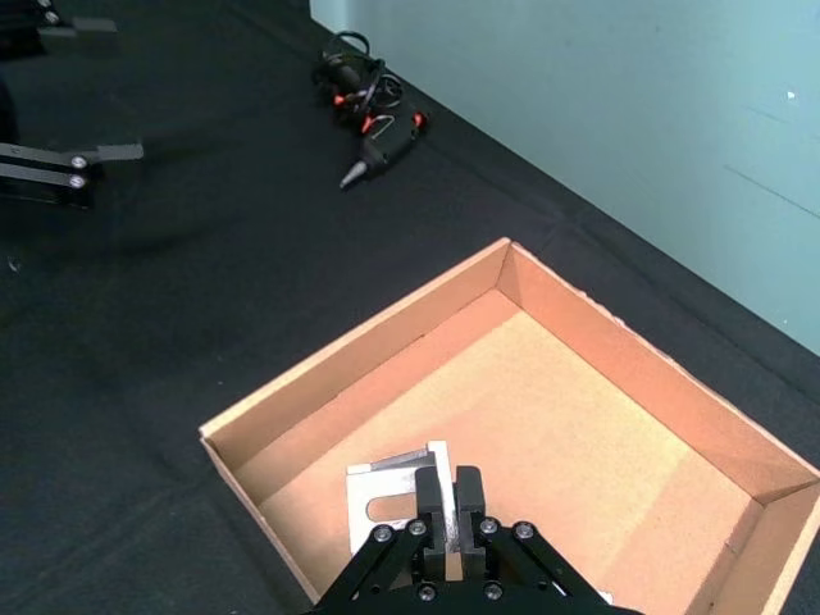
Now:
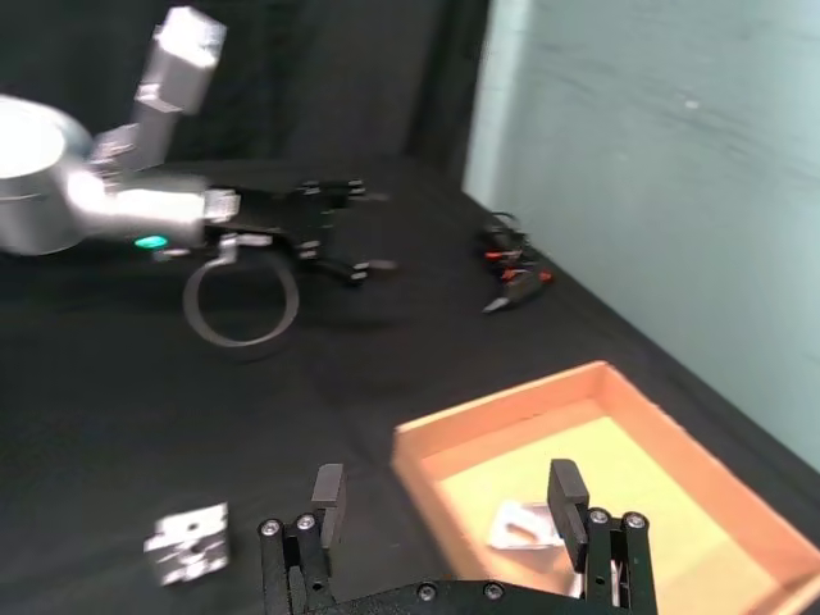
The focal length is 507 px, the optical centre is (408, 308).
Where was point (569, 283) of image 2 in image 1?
[452, 124]
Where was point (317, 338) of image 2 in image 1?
[78, 282]
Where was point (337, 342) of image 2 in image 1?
[114, 281]
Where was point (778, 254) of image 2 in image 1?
[698, 45]
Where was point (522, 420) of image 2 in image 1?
[406, 346]
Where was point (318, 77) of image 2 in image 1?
out of view
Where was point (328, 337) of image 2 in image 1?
[98, 276]
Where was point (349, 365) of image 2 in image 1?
[134, 317]
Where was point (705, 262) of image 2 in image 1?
[612, 69]
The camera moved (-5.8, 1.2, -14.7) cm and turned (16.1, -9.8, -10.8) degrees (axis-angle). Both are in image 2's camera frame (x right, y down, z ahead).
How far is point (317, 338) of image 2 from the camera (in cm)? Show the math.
Same point in image 1: (78, 282)
Lens distortion: small
Corrected for the turn = (78, 282) rotated by (-16.1, 9.8, 10.8) degrees = (184, 372)
Parallax in x = 184 - 317 = -133 px
Pixels from centre = 184 - 408 = -224 px
Depth = (focal length · move right - pixels from centre · move ahead) / parallax = (507 · (-5.8) - (-224) · (-14.7)) / (-133) = (-2940.6 - 3292.8) / (-133) = -6233.4 / (-133) = 46.9 cm
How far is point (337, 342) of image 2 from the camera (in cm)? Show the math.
Same point in image 1: (114, 281)
Lens distortion: small
Corrected for the turn = (114, 281) rotated by (-16.1, 9.8, 10.8) degrees = (214, 378)
Parallax in x = 214 - 337 = -123 px
Pixels from centre = 214 - 408 = -194 px
Depth = (focal length · move right - pixels from centre · move ahead) / parallax = (507 · (-5.8) - (-194) · (-14.7)) / (-123) = (-2940.6 - 2851.8) / (-123) = -5792.4 / (-123) = 47.1 cm
